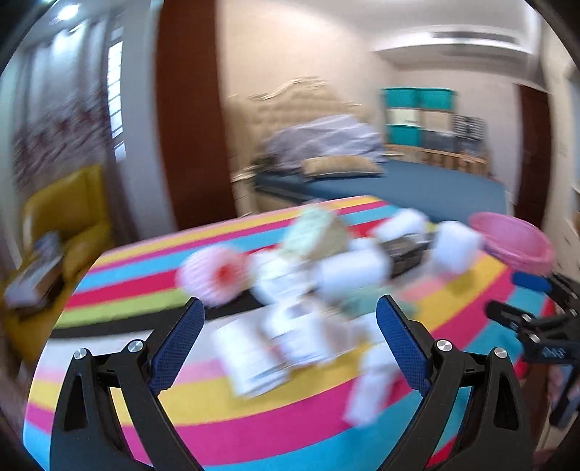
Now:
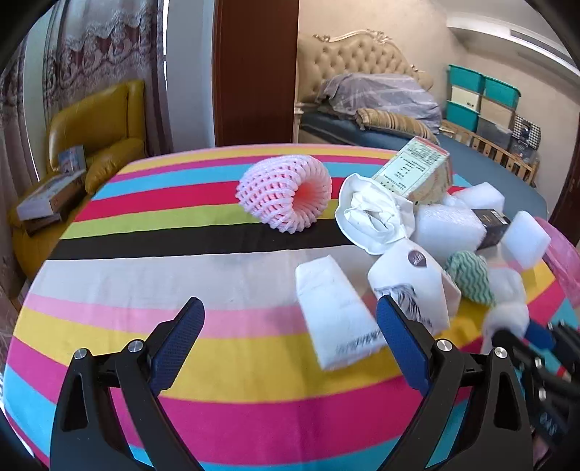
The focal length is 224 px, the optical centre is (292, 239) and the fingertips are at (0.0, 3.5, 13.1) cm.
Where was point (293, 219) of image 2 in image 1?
[222, 293]
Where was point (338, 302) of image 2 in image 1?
[244, 350]
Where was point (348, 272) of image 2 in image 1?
[258, 327]
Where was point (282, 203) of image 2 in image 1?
[210, 284]
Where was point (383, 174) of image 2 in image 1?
[285, 243]
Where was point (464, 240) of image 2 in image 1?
[365, 277]
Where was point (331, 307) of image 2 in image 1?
[239, 355]
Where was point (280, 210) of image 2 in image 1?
[210, 289]
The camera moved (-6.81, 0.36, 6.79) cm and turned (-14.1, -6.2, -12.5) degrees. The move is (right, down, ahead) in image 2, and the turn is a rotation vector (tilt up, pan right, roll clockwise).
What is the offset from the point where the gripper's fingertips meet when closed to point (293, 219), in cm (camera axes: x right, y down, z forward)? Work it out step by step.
Same point in image 1: (222, 293)
Lens distortion: too large to triangulate
Estimated depth ≈ 20.8 cm
Right of the camera = (x − centre x) × depth / focal length = (293 − 292) × 20.8 / 224 = 0.1 cm
Down from the camera = (y − centre y) × depth / focal length = (219 − 239) × 20.8 / 224 = -1.9 cm
Offset = (right, down, depth) − fingertips = (0.1, -1.9, 20.8) − (0.0, 3.5, 13.1) = (0.1, -5.4, 7.7) cm
If I closed now, would that point be between the fingertips? no
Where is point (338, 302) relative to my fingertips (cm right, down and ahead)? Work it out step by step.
Same point in image 1: (244, 350)
Lens distortion: too large to triangulate
Estimated depth ≈ 14.0 cm
Right of the camera ≈ 3.0 cm
Down from the camera ≈ 4.2 cm
Offset = (right, down, depth) − fingertips = (3.0, 4.2, 14.0) − (0.0, 3.5, 13.1) = (3.0, 0.7, 0.9) cm
If I closed now, would that point be between the fingertips? maybe
